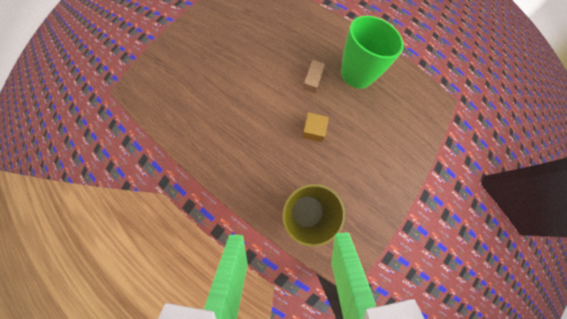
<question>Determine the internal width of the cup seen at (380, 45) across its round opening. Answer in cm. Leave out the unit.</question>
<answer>8.8</answer>
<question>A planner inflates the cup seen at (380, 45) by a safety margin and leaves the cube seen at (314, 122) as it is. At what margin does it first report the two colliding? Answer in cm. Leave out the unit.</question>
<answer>9.7</answer>
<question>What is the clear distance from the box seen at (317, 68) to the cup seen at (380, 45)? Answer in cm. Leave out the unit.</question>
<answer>3.4</answer>
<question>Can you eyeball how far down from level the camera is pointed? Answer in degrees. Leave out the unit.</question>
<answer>80</answer>
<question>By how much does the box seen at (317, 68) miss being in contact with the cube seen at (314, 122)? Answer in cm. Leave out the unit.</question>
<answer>5.8</answer>
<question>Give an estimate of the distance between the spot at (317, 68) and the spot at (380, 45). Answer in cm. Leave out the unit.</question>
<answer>13.4</answer>
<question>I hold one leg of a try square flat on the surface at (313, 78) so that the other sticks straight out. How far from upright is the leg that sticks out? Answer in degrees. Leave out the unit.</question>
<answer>0</answer>
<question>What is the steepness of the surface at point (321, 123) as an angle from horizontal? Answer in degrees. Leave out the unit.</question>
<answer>0</answer>
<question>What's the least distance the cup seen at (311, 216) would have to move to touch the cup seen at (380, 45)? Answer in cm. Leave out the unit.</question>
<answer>20.9</answer>
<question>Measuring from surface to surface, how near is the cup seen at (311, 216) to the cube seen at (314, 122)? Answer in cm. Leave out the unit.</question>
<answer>9.3</answer>
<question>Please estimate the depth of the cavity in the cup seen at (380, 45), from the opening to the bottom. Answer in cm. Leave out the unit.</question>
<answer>12.5</answer>
